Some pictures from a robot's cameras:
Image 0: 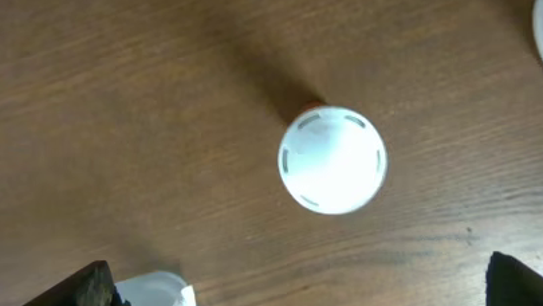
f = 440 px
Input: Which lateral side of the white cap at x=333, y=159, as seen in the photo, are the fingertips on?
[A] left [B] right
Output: A
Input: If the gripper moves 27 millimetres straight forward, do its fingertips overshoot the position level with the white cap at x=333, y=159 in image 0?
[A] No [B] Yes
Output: A
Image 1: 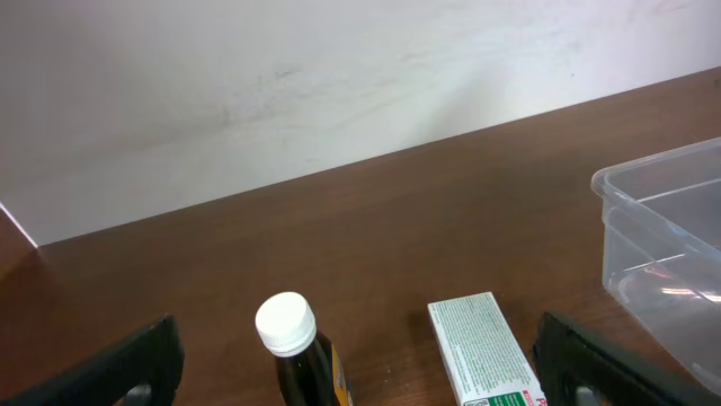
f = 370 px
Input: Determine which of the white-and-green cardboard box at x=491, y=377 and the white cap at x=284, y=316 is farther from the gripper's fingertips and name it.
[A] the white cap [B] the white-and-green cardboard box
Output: B
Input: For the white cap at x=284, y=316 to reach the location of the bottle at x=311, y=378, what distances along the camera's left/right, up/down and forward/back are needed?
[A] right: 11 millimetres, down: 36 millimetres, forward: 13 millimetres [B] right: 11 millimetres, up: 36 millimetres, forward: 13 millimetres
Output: A
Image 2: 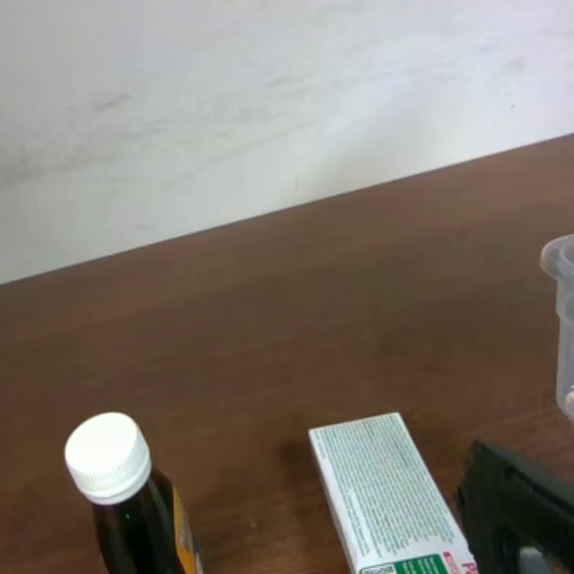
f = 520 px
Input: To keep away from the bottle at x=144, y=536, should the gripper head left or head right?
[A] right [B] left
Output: A
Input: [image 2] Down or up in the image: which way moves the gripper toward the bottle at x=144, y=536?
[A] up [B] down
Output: B
